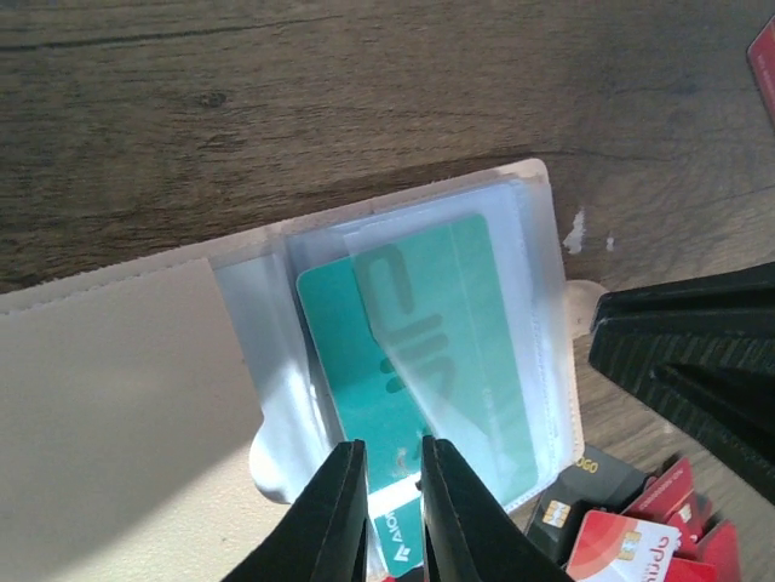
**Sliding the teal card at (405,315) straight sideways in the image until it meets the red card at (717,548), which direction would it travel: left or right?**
right

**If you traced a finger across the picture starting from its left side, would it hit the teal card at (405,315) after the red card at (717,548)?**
no

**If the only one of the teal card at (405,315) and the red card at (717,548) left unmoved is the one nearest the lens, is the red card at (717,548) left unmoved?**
no

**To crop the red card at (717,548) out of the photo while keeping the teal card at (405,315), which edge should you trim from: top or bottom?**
bottom

